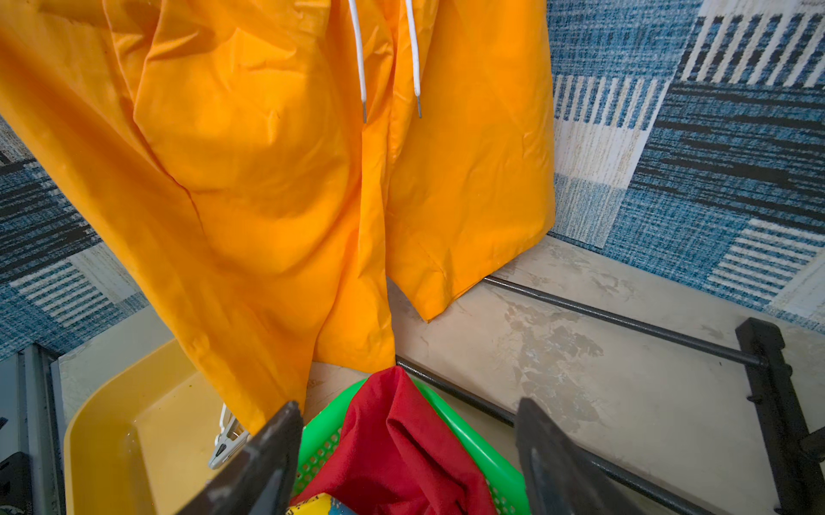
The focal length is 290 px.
Tell me whether the green basket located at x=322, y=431 is left or right of the end effector.
Answer:
Left.
Along the gripper's pointing direction, would the green basket lie beyond a 6.4 cm advance?
Answer:
Yes.
Up or down, and how much, to bring the fingers in line with the green basket in the wrist camera picture?
Answer:
Down 15.8 cm.
